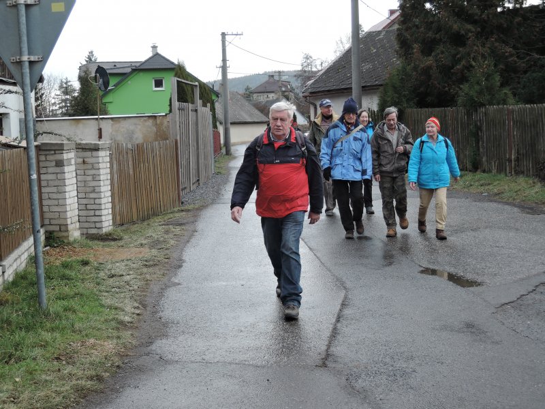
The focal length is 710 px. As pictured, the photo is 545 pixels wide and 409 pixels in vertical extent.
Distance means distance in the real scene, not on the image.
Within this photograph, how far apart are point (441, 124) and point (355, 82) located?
291 cm

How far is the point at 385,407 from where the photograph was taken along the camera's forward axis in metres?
4.04

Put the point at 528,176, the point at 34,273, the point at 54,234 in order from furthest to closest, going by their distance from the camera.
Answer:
the point at 528,176
the point at 54,234
the point at 34,273

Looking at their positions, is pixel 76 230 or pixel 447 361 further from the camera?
pixel 76 230

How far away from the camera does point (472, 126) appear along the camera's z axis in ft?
61.2

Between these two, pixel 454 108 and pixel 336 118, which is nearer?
pixel 336 118

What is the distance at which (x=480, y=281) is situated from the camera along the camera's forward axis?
7.11m

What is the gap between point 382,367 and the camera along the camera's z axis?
4703 millimetres

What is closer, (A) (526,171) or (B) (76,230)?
(B) (76,230)

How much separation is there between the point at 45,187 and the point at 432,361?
6134mm

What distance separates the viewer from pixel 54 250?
8875 mm

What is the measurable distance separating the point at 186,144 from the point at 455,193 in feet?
20.6

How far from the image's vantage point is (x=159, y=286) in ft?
23.7

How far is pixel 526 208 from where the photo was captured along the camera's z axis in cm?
1225

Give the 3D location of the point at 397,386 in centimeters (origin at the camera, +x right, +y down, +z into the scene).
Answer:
(77, 112, 436)

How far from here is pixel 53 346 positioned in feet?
16.3

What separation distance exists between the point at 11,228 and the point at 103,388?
6.96 ft

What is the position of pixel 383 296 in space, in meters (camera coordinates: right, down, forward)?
(1.05, 0.86, 6.63)

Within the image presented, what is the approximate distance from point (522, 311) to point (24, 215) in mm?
5275

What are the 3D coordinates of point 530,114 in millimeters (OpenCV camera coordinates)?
(5754, -2014, 15766)

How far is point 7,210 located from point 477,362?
479 centimetres

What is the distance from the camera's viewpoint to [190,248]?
9.42m

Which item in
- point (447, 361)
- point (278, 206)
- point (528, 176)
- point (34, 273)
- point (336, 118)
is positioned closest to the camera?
point (447, 361)
